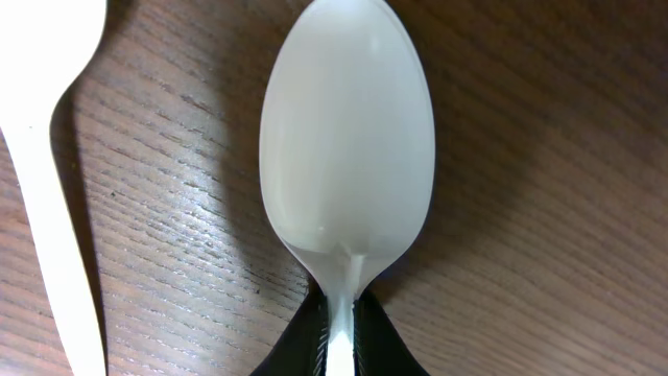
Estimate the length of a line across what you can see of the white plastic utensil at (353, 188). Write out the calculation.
Physical span ~ 3.8 cm
Opposite edges: (262, 188), (431, 188)
Span in the image = 431 - 262 = 169 px
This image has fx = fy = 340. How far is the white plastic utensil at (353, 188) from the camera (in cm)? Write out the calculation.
Distance = focal length * physical span / span in the image = 340 * 3.8 / 169 = 7.6 cm
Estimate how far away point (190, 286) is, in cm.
9.2
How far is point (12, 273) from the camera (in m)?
0.09
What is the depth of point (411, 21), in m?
0.06
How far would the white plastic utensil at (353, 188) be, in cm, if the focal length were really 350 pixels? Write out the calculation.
Distance = focal length * physical span / span in the image = 350 * 3.8 / 169 = 7.9 cm
